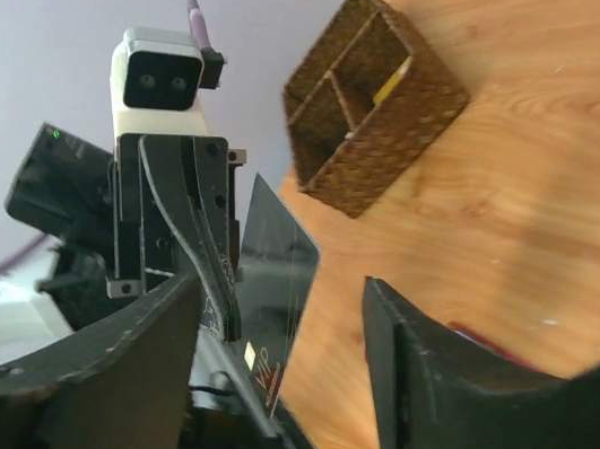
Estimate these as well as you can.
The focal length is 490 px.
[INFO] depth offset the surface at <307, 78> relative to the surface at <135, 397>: 60.9 cm
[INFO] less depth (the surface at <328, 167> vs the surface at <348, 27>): the surface at <328, 167>
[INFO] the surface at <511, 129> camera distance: 42.7 cm
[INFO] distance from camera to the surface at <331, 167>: 51.3 cm
